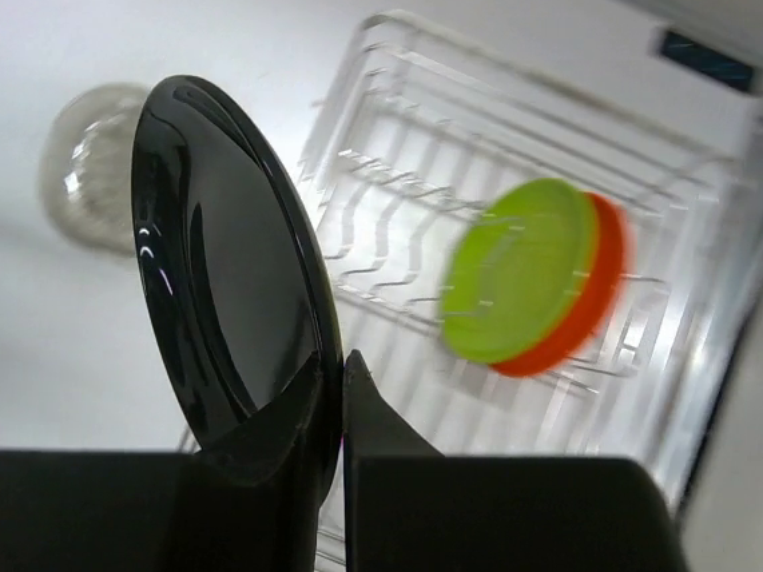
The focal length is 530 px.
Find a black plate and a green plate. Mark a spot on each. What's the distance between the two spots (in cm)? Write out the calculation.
Black plate: at (235, 285), depth ≈ 18.2 cm
Green plate: at (521, 265), depth ≈ 38.3 cm
Gap in the image plane ≈ 16.3 cm
Depth gap = 38.3 - 18.2 = 20.1 cm
Straight-line distance = √(gap in the image plane² + depth gap²) = √(16.3² + 20.1²) = 25.9 cm
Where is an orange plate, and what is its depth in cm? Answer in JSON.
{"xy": [595, 302], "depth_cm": 33.2}
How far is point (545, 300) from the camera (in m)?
0.35
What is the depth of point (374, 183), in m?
0.47
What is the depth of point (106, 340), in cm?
45.0
